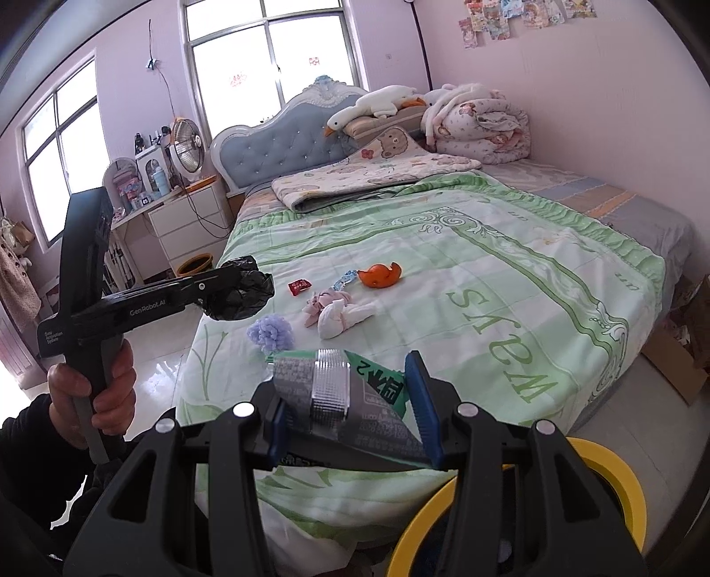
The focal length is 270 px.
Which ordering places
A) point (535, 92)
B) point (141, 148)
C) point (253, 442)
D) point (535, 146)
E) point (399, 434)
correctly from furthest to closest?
1. point (141, 148)
2. point (535, 146)
3. point (535, 92)
4. point (399, 434)
5. point (253, 442)

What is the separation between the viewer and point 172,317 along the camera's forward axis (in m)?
1.67

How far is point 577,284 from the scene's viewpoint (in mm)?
365

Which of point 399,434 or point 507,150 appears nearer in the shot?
point 399,434

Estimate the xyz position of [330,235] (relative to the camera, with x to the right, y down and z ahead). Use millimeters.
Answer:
(-70, -141, 714)

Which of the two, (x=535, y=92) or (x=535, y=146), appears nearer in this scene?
(x=535, y=92)

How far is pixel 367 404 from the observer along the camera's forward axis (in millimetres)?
90

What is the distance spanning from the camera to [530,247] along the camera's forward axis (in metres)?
0.50

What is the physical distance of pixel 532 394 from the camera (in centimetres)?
25.2

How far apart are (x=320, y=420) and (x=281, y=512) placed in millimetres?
210

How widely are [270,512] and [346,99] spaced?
245.5 cm

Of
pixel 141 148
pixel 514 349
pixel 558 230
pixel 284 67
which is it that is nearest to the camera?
pixel 514 349

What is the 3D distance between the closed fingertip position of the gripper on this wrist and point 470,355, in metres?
0.24

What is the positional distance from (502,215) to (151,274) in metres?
2.93

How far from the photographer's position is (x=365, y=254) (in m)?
0.59

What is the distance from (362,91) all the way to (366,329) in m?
2.31

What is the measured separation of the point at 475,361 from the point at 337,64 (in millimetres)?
2717

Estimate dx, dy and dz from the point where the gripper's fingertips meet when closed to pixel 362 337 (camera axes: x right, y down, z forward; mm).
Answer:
(7, 31, 238)

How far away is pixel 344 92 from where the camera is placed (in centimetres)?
186.9

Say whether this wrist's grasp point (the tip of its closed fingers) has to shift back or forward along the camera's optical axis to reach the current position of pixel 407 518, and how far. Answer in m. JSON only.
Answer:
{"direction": "forward", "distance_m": 0.059}

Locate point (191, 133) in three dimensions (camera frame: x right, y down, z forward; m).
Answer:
(-1.246, -1.167, 1.526)

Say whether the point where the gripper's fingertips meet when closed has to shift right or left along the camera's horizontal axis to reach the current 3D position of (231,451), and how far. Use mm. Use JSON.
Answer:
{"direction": "left", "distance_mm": 33}

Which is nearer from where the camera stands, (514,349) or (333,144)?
(514,349)

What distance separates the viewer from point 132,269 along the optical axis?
6.635 ft

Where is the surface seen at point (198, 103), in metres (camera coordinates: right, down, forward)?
(-1.377, -1.605, 1.660)

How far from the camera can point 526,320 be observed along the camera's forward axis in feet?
1.11

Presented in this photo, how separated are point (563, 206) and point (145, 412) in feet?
6.68
